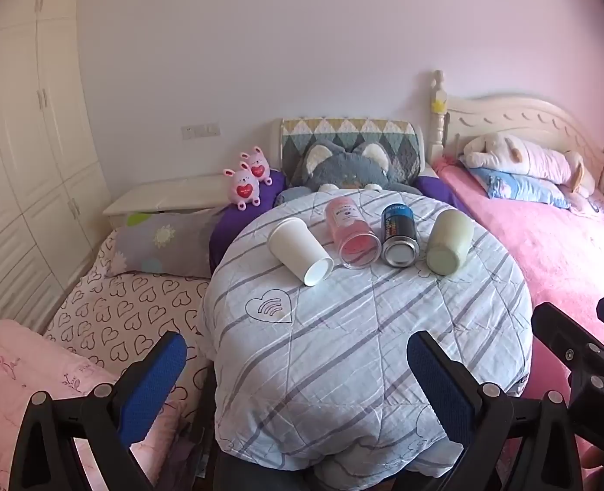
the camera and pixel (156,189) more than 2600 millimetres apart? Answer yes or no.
No
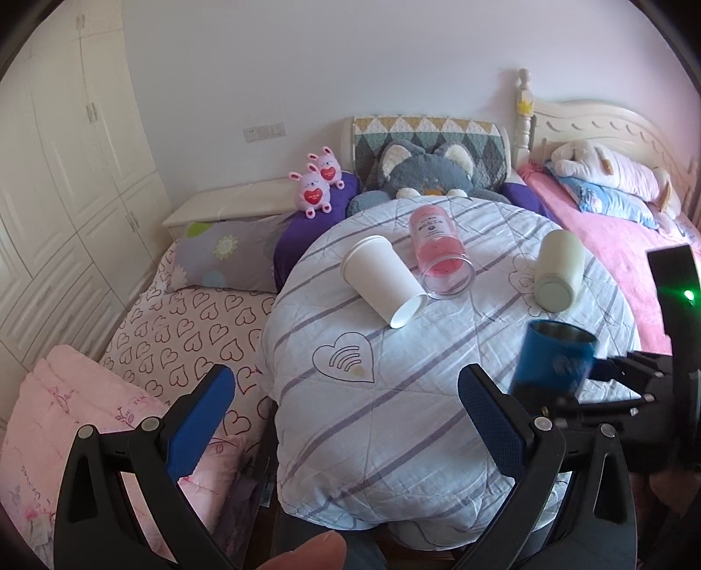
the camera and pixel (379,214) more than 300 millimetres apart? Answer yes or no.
Yes
